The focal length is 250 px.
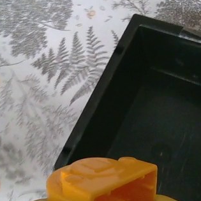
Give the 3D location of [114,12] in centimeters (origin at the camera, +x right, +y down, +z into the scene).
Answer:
(1.7, -10.6, 31.0)

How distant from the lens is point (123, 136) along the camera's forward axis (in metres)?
0.26

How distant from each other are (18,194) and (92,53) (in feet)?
0.61

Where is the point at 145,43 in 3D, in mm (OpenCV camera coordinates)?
(39, -50, 222)

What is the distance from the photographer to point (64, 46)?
1.040 feet

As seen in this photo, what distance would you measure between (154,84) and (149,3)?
103 millimetres

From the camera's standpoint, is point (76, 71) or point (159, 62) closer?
point (159, 62)

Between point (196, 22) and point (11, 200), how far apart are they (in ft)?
0.94

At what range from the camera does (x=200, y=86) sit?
0.25 metres

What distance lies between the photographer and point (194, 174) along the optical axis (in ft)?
0.74

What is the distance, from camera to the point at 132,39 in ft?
0.66

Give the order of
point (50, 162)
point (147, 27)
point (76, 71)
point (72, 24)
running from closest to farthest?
point (147, 27), point (50, 162), point (76, 71), point (72, 24)

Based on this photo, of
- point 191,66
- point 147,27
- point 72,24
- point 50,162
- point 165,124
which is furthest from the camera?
point 72,24

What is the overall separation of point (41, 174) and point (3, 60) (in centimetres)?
16.7

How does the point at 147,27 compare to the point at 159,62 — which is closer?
the point at 147,27

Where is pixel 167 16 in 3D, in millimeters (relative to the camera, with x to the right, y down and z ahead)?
(75, -94, 287)

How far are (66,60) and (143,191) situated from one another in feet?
0.82

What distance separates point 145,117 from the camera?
0.26 meters

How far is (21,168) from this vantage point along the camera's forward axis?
0.932 ft

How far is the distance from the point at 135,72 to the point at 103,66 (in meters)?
0.06

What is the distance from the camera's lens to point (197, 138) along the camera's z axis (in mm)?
235

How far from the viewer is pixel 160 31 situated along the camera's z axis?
196 mm
